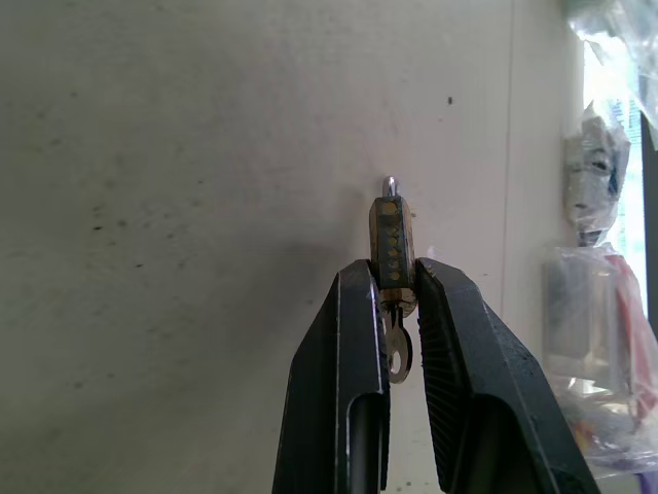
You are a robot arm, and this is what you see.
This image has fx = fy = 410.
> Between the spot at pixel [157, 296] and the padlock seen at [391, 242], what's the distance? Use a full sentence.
The spot at pixel [157, 296] and the padlock seen at [391, 242] are 2.1 inches apart.
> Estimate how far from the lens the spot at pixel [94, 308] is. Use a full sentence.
The spot at pixel [94, 308] appears at a camera distance of 2.9 inches.
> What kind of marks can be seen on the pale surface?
Small dark specks and smudges
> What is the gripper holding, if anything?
It is holding a small brass padlock with a key in it.
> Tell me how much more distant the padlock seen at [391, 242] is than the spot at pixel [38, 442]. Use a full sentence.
Behind the spot at pixel [38, 442], at a greater camera distance, sits the padlock seen at [391, 242], by 1.2 inches.
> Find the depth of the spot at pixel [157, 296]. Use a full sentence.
From where the picture was taken, the spot at pixel [157, 296] is about 3.2 inches away.
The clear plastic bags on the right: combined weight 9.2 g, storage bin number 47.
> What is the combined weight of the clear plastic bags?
9.2 g
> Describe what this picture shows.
Two black gripper jaws hold a small brass padlock with a key over a pale, speckled surface, with clear plastic bags along the right side.
